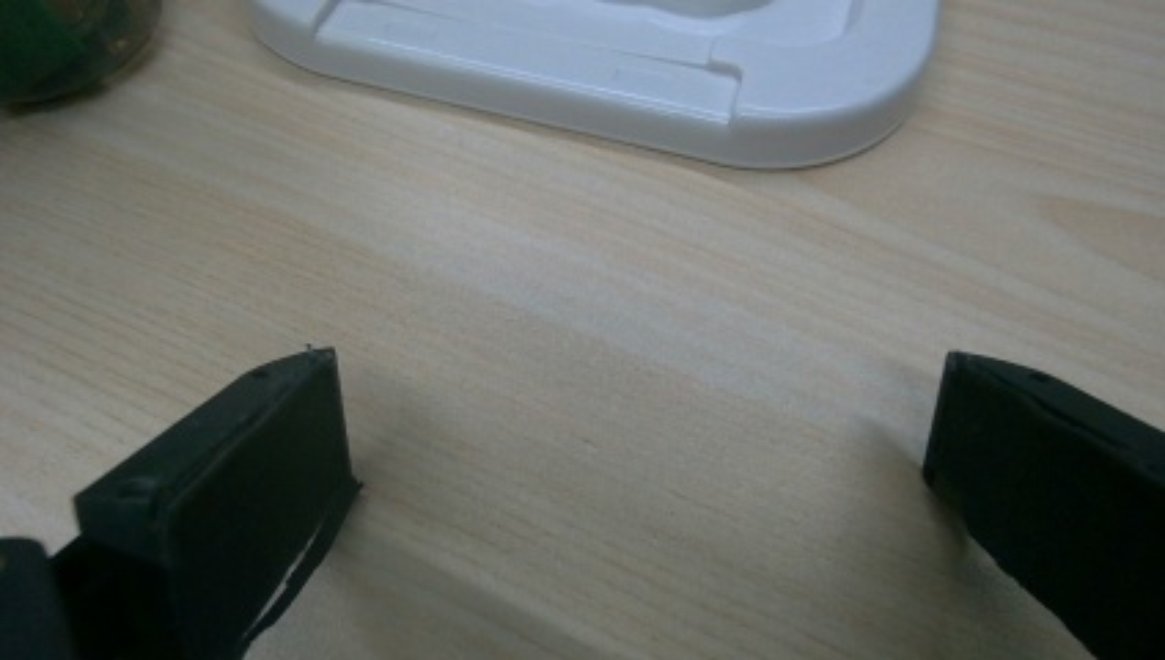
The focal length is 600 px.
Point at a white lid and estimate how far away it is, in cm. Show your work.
Location: (751, 83)
Edge pixels: (369, 83), (916, 83)
Size in pixels = 916 - 369 = 547 px
Actual size: about 11.8 cm
Distance = focal length * actual size / size in pixels = 600 * 11.8 / 547 = 12.9 cm
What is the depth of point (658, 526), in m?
0.09
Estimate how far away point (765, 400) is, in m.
0.10
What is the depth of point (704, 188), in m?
0.12
